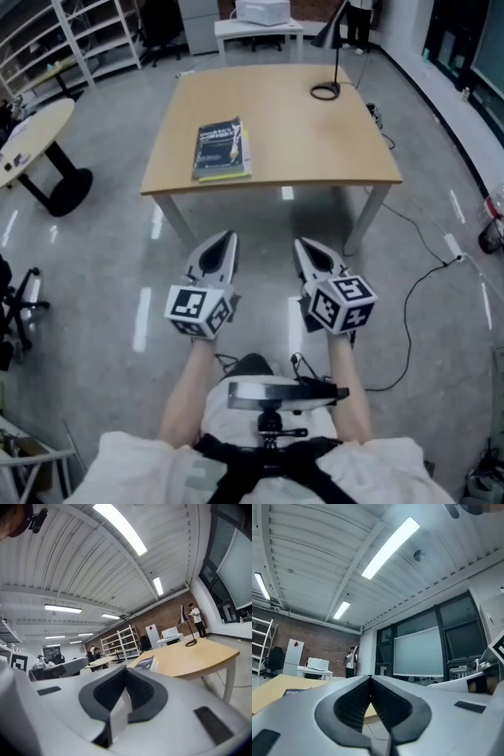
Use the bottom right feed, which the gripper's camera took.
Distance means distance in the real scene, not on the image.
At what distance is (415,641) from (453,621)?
1149mm

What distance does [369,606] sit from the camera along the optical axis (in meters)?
3.134

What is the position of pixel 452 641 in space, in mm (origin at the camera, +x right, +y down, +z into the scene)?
(1766, 263, 1970)

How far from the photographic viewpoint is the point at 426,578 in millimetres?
1975

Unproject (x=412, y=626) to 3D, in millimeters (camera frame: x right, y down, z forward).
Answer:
(1129, -111, 3069)

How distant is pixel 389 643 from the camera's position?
3.559m

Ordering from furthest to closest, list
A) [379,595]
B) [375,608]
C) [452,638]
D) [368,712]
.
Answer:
1. [375,608]
2. [379,595]
3. [452,638]
4. [368,712]

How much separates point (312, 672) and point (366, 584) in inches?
95.69

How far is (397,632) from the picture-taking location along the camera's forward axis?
11.622ft

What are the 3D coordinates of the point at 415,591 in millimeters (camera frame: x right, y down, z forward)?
(1022, -1019, 2404)

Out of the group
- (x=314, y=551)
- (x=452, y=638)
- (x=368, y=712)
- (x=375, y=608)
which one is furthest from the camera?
(x=375, y=608)

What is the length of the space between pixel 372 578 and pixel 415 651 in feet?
7.394

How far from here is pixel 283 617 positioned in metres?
2.913

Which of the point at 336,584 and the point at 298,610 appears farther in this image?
the point at 298,610

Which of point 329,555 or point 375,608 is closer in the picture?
point 329,555

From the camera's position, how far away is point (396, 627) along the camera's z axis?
360.3cm

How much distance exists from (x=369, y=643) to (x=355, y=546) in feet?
11.248

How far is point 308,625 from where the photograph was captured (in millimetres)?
3546

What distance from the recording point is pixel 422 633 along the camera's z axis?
2623mm

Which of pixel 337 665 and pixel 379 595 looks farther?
pixel 337 665

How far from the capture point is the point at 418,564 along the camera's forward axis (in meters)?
1.643

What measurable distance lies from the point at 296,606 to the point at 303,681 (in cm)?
364.9

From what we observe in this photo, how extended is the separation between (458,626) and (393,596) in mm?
1810
